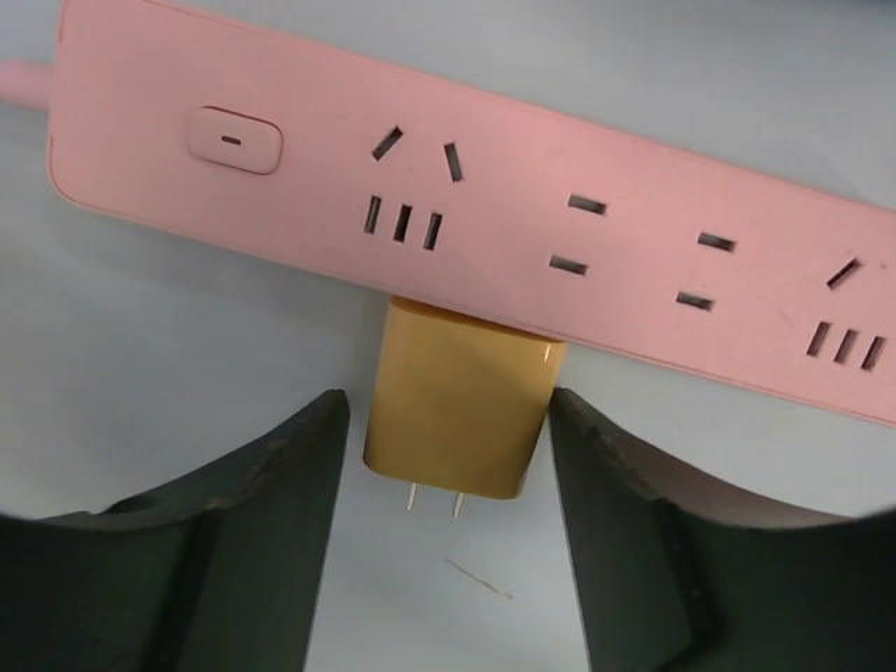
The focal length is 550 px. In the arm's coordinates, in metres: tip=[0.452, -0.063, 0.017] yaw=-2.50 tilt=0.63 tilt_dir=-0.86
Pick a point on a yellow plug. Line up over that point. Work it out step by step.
Yellow plug: at (462, 406)
Going straight down, the gripper lands at: (446, 405)
Error right in the image: about 0.005 m
Error up in the image: about 0.006 m
Image right, in the arm's axes = (cos(yaw), sin(yaw)) = (cos(-2.50), sin(-2.50)) = (-0.801, -0.598)
Image up, in the arm's axes = (-sin(yaw), cos(yaw)) = (0.598, -0.801)
Move = error right * image right + error up * image up = 0.005 * (-0.801, -0.598) + 0.006 * (0.598, -0.801) = (0.000, -0.008) m
Target = tip + move = (0.452, -0.063) + (0.000, -0.008) = (0.452, -0.071) m
Length of the move = sqrt(0.000^2 + (-0.008)^2) = 0.008 m
Lined up before the move (within 0.02 m)? 0.008 < 0.02, so yes
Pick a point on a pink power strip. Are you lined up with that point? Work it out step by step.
Pink power strip: at (588, 238)
Going straight down, the gripper lands at: (446, 405)
Error right in the image: about 0.032 m
Error up in the image: about 0.046 m
Image right, in the arm's axes = (cos(yaw), sin(yaw)) = (cos(-2.50), sin(-2.50)) = (-0.801, -0.598)
Image up, in the arm's axes = (-sin(yaw), cos(yaw)) = (0.598, -0.801)
Move = error right * image right + error up * image up = 0.032 * (-0.801, -0.598) + 0.046 * (0.598, -0.801) = (0.002, -0.056) m
Target = tip + move = (0.452, -0.063) + (0.002, -0.056) = (0.454, -0.119) m
Length of the move = sqrt(0.002^2 + (-0.056)^2) = 0.056 m
Lined up (within 0.02 m)? 0.056 >= 0.02, so no
